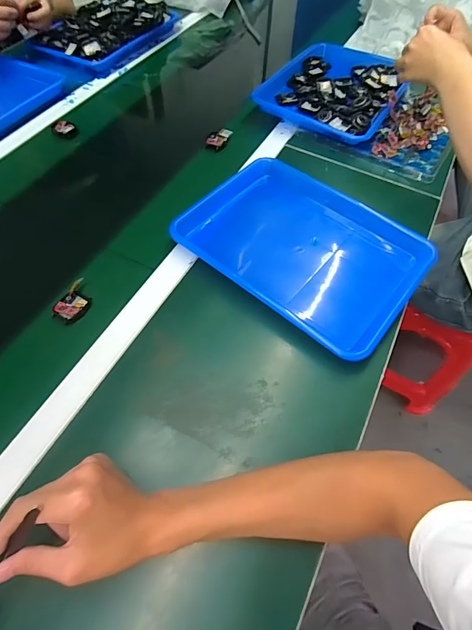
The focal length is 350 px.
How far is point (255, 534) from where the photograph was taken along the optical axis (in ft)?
1.06

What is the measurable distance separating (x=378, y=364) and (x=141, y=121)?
7.280 ft

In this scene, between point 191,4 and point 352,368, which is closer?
point 352,368

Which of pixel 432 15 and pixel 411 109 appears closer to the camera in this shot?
pixel 432 15

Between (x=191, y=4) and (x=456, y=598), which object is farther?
(x=191, y=4)

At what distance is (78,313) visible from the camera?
18.46 inches

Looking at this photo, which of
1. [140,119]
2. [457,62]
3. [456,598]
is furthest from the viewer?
[140,119]

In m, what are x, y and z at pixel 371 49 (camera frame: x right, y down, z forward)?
(0.321, -0.626, 0.839)

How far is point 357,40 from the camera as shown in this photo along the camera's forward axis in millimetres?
845

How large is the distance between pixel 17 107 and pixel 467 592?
0.95 meters

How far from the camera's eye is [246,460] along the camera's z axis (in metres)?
0.39

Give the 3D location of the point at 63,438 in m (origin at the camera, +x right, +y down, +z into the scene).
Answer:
(-0.192, 0.138, 0.393)

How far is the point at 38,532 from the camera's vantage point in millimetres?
328

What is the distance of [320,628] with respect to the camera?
0.47 meters

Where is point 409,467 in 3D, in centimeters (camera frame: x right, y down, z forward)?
(15.5, 13.7, 32.0)

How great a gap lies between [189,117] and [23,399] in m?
2.04

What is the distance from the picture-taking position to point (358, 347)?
1.434 ft

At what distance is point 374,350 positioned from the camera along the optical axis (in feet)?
1.48

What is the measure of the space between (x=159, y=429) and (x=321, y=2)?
2.05 meters

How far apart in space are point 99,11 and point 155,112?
1.39 meters

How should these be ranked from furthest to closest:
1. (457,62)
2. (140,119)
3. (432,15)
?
(140,119)
(432,15)
(457,62)

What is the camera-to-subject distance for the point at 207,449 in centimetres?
38.9

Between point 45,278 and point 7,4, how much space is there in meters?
0.55
